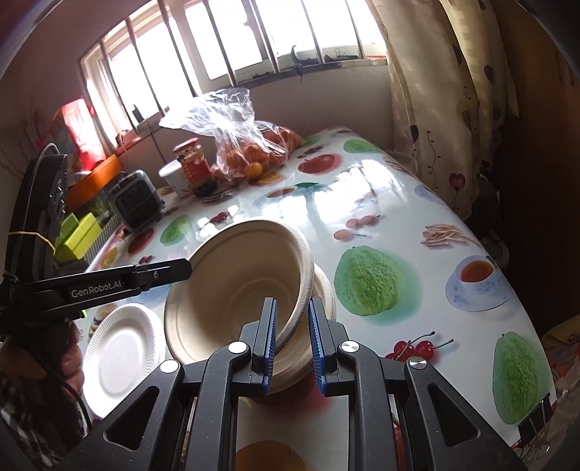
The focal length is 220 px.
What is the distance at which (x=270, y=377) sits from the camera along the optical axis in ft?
0.244

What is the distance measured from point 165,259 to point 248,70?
0.641m

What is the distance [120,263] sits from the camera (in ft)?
1.310

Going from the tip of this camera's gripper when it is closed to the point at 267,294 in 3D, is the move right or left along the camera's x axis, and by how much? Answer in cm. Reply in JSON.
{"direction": "left", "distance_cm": 2.0}

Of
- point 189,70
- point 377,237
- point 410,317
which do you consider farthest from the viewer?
point 189,70

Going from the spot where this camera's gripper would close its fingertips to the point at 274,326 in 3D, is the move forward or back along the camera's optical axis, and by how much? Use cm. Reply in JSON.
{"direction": "back", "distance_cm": 2.9}

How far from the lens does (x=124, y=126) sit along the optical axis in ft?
1.991

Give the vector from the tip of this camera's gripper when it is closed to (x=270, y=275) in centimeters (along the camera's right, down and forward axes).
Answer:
(-1.7, -1.2, 5.6)

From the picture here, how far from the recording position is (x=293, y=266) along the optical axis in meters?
0.165

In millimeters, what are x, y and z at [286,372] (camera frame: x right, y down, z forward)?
(-2, 83, 129)

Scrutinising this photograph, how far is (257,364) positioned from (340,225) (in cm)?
24.7

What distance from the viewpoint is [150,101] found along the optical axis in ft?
1.835

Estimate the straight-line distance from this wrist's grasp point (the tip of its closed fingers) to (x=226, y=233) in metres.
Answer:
0.094

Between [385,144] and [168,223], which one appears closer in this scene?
[168,223]

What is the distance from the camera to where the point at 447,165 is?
1.287 ft

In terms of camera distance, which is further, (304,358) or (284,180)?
(284,180)

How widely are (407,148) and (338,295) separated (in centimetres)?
62.8

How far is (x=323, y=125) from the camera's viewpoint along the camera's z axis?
0.636m

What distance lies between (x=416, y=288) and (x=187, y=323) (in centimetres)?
21.5

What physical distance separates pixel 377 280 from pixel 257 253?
4.97 inches

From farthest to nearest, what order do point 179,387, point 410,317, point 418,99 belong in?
point 418,99
point 410,317
point 179,387

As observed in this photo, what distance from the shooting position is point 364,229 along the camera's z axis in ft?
0.908

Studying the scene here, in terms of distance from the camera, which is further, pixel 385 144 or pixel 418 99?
pixel 385 144

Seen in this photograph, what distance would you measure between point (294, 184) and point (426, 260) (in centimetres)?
28.2

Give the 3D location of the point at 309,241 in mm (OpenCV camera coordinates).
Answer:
(27, -7, 291)

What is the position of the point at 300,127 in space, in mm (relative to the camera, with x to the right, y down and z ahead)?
(36, -377, 639)

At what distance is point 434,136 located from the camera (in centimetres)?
37.9
